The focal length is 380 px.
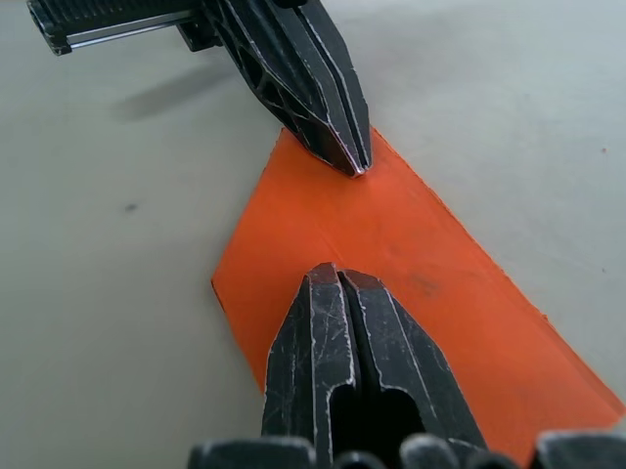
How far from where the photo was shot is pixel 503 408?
8.6 cm

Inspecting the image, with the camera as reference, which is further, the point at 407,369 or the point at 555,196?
the point at 555,196

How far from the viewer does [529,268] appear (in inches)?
4.25

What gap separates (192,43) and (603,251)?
0.488 feet

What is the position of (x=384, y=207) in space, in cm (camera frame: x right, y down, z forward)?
(2.3, -0.8, 12.0)

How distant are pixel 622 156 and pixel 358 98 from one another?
97 millimetres

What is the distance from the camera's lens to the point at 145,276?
111 millimetres

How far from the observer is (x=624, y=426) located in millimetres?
87

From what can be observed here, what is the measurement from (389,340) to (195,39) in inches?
4.77

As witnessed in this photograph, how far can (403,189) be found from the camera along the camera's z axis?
4.84 inches

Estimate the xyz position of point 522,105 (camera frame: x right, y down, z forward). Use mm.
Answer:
(79, -48, 143)

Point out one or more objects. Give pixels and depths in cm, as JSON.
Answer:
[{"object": "paper", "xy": [401, 235], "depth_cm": 11.4}]

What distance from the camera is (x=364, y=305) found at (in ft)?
0.24

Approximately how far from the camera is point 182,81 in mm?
150

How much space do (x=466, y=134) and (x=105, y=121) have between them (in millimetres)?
132

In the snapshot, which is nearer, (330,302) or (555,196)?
(330,302)

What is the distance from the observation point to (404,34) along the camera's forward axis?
0.16m
